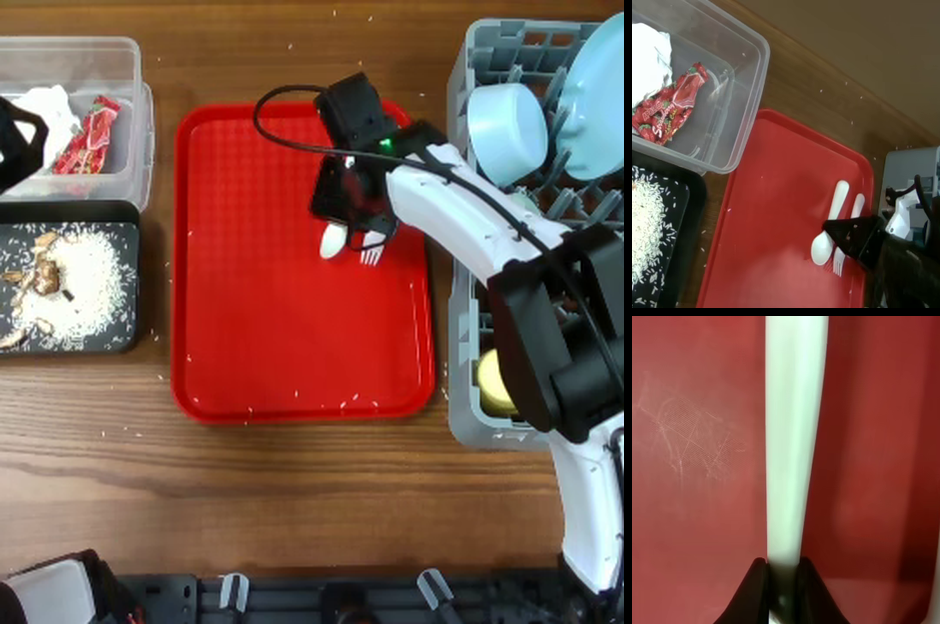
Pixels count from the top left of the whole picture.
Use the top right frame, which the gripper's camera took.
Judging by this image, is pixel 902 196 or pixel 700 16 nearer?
pixel 700 16

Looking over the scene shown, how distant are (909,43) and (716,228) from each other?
43.9 cm

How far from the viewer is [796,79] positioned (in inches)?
20.08

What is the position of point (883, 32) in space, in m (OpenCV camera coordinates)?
(0.160, -0.203, 0.487)

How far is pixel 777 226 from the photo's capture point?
0.432 meters

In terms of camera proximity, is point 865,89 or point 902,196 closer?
point 902,196

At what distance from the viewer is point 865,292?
51.7 cm

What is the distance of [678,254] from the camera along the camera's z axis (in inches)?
13.14

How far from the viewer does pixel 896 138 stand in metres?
0.659

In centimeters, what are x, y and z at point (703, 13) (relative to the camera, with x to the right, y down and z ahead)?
(-9.8, -16.8, 32.0)

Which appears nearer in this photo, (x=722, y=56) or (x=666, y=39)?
(x=666, y=39)

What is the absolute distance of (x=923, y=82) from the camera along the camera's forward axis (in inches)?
23.15

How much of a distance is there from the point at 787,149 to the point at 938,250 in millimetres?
242

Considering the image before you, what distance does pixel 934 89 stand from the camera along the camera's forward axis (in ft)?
1.977

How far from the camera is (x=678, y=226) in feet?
1.121

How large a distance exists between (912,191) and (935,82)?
26.7 centimetres

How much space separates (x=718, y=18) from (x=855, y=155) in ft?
1.158

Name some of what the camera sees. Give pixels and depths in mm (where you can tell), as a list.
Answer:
- spoon (822, 249): 465 mm
- fork (854, 213)
